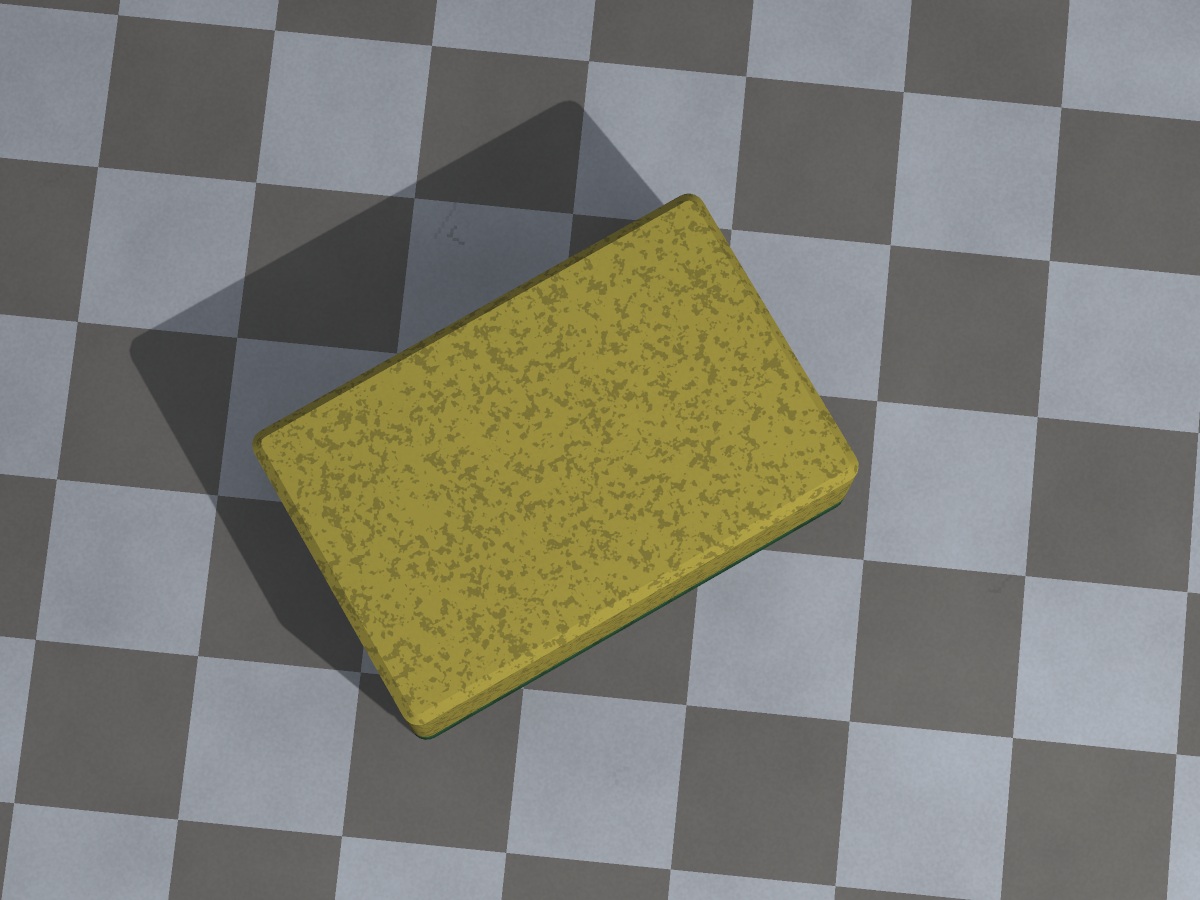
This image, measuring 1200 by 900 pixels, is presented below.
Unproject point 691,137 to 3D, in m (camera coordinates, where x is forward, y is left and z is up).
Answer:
(0.676, -0.020, 0.067)

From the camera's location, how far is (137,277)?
67.0 cm

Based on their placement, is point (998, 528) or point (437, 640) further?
point (998, 528)

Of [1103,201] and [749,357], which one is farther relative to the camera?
[1103,201]

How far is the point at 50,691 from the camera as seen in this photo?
2.147 feet

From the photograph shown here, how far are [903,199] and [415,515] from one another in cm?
13.2

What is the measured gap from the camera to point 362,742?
0.653 metres

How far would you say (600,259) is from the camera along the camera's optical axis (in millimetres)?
632

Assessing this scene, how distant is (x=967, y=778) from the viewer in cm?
65.2

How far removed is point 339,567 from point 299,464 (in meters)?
0.022

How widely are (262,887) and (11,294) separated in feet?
0.451

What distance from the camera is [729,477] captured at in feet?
2.050

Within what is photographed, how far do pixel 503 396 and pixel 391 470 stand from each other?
0.088 ft

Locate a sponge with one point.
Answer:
[557, 465]

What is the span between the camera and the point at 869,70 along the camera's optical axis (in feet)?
2.228

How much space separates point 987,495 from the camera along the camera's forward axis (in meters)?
0.663

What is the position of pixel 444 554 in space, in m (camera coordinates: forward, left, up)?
(0.622, 0.031, -0.021)
